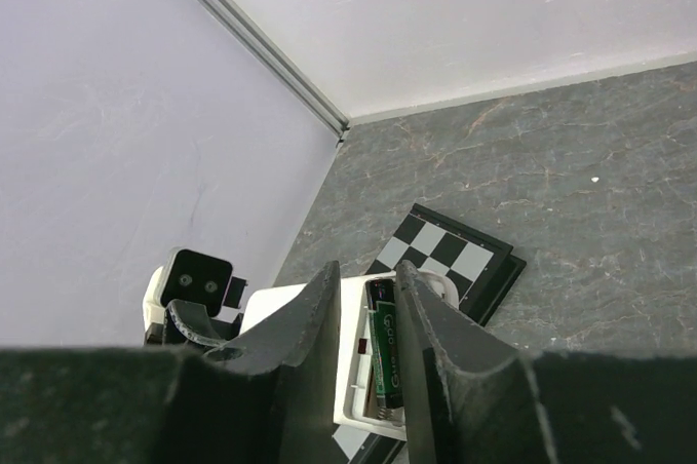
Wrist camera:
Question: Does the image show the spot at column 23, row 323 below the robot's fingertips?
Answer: yes

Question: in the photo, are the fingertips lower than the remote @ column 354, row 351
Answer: no

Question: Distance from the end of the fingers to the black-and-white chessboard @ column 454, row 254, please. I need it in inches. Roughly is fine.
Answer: around 14 in

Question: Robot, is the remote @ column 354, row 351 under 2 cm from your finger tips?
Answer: no

